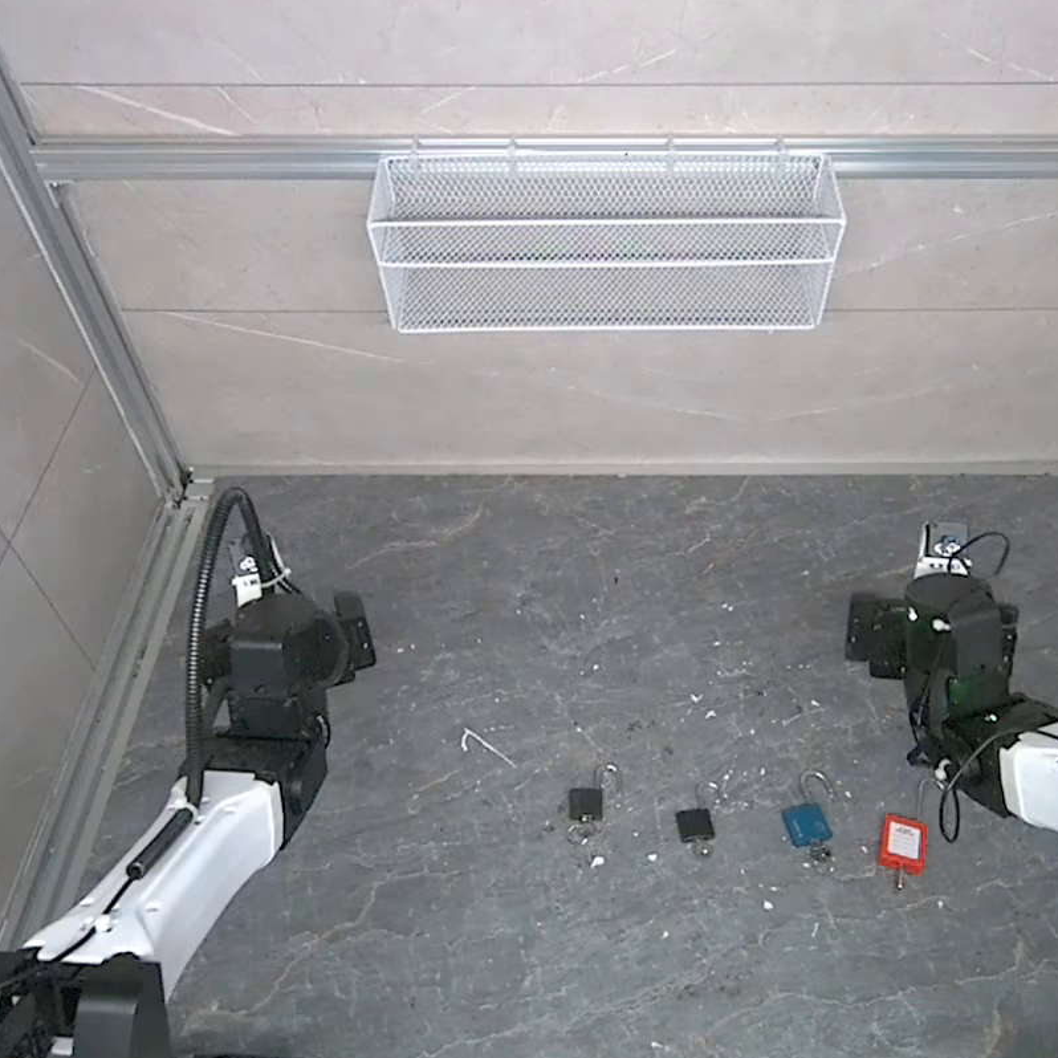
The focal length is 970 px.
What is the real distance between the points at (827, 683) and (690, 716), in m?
0.155
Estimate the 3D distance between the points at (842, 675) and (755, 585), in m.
0.148
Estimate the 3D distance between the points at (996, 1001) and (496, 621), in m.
0.608
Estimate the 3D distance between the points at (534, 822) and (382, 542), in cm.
40.4
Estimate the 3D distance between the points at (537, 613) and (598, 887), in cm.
32.1
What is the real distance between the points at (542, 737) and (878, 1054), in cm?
41.3
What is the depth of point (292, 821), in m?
0.636
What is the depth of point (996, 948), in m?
0.859
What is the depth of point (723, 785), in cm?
96.0
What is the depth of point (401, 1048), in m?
0.807
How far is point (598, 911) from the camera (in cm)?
87.9
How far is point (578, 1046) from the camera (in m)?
0.807
